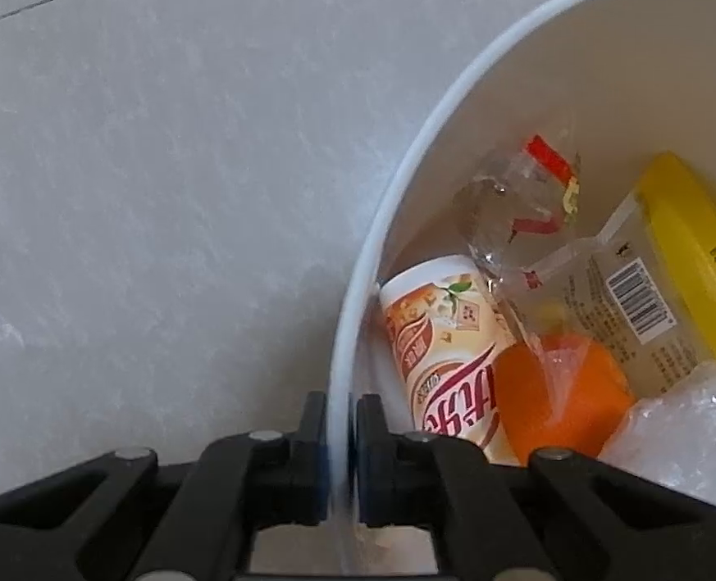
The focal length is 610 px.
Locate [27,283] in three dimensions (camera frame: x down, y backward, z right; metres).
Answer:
(-0.003, -0.388, -0.232)

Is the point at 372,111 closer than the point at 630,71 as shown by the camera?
No

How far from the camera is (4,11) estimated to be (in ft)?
1.32

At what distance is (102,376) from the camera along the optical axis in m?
0.39

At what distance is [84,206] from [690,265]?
0.37m

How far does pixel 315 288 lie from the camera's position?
397 millimetres

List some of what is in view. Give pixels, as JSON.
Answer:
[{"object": "printed cup", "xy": [447, 360]}]

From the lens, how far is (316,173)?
40.4 centimetres

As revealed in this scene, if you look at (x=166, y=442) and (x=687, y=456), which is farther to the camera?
(x=166, y=442)

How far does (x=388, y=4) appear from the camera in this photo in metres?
0.42

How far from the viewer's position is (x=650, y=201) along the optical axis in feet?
0.84

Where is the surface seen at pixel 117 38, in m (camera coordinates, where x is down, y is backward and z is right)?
(-0.185, -0.404, -0.178)

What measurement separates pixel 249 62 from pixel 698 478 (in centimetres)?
37.3

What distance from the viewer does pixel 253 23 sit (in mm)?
410

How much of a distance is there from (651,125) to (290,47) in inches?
10.87

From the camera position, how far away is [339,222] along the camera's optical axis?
1.319 feet

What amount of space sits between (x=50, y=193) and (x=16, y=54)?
0.407 ft
